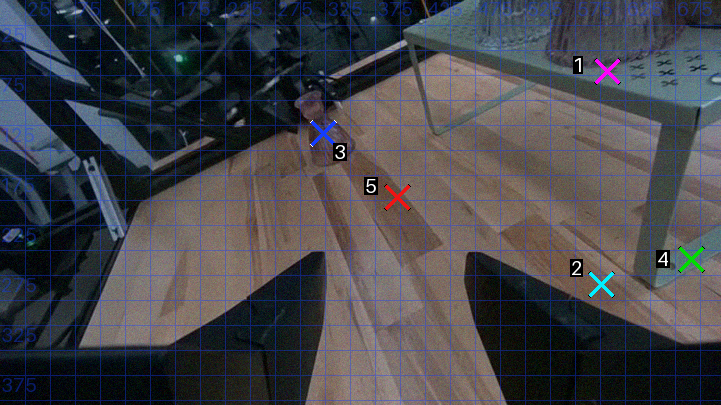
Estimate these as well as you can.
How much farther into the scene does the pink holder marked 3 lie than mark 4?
About 0.281 metres.
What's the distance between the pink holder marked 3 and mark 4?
About 0.418 metres.
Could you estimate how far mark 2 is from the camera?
About 0.251 metres.
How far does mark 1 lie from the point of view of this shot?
About 0.198 metres.
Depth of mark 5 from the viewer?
About 0.413 metres.
